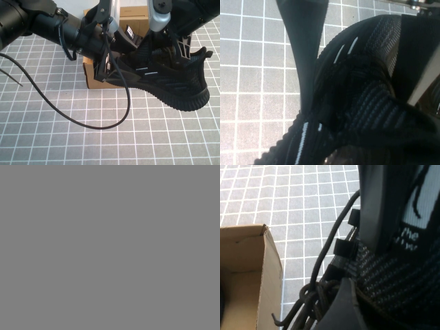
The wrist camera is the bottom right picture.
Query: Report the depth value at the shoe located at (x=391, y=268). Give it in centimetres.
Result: That's 9.5 centimetres.
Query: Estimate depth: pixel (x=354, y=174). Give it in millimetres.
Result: 595 millimetres or so.
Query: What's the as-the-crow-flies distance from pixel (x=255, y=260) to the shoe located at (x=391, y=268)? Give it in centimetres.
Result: Best guess: 33.3 centimetres.
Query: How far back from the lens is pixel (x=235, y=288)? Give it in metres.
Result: 0.397 metres.
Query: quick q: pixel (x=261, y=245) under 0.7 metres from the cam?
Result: yes
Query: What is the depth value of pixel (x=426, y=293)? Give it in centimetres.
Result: Around 9.5 centimetres.
